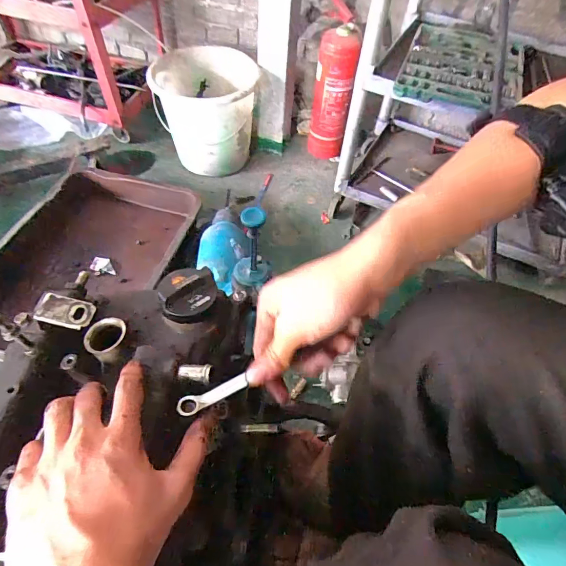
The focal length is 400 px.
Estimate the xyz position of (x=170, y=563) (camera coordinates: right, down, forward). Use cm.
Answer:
(-8.8, 22.0, 31.0)

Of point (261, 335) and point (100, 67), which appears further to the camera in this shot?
point (100, 67)

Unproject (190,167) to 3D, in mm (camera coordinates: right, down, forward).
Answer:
(-315, -396, 1356)

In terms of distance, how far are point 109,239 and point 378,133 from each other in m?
1.015

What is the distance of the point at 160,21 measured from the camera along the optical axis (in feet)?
4.474

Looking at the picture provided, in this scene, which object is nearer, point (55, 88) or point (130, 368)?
point (130, 368)

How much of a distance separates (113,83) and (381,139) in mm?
899

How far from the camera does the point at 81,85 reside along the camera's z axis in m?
1.373

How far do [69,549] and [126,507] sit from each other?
1.21 inches

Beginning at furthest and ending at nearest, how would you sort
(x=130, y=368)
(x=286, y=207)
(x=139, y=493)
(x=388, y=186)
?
(x=286, y=207) > (x=388, y=186) > (x=130, y=368) > (x=139, y=493)

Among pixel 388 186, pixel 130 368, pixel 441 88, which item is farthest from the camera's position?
pixel 388 186

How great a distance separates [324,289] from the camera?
26.9 centimetres

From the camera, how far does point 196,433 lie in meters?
0.274

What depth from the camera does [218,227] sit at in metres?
1.052

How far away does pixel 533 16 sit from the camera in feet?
3.897

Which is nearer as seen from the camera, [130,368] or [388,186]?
[130,368]

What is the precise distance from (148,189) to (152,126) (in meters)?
0.455

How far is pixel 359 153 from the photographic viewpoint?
1.523m

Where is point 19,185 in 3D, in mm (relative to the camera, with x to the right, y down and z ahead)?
(-811, -299, 1222)

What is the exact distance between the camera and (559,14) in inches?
45.72

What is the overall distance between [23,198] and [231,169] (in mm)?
659

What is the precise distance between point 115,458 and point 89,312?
0.125m

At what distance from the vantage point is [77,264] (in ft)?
3.633
